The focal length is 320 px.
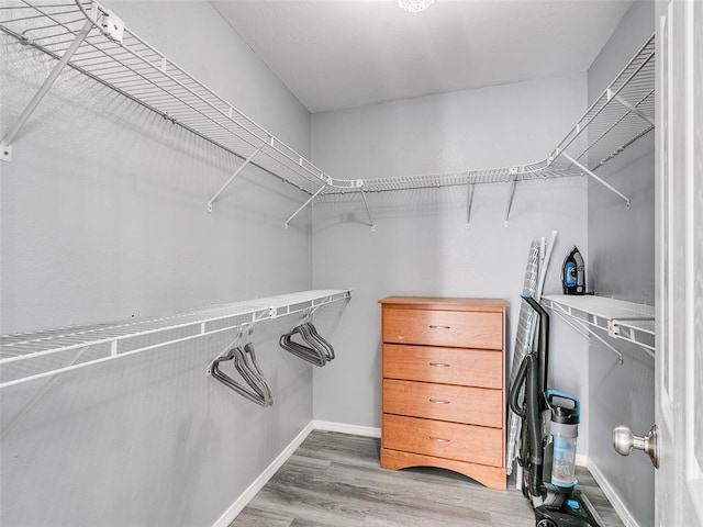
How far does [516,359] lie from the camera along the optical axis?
6.48 ft

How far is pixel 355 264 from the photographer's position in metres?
2.47

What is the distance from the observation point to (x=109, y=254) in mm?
1030

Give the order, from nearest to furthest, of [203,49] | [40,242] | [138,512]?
[40,242]
[138,512]
[203,49]

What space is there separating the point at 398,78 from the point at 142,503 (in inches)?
98.0

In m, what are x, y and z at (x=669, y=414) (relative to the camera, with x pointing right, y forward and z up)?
(0.48, 0.49, -0.23)

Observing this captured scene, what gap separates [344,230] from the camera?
2.50m

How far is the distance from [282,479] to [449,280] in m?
1.62

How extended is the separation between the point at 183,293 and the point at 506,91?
2.31m

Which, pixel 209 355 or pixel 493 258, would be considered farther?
pixel 493 258

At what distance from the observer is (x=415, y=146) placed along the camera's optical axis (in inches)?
92.7

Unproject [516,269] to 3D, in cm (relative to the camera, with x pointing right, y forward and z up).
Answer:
(109, 215, -4)

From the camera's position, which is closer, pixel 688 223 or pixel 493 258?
pixel 688 223

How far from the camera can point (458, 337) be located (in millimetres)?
1875

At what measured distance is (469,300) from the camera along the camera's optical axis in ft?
6.89

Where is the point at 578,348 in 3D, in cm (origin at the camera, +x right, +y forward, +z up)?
(144, 206, -54)

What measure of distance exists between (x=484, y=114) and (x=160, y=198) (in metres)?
2.05

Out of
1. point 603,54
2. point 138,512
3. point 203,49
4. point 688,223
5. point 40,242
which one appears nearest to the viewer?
point 688,223

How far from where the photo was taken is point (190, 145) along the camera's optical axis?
1.37 meters

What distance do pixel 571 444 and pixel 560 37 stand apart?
210 cm

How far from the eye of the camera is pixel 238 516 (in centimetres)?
162

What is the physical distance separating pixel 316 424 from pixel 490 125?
2520 mm

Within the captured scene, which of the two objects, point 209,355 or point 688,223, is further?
point 209,355
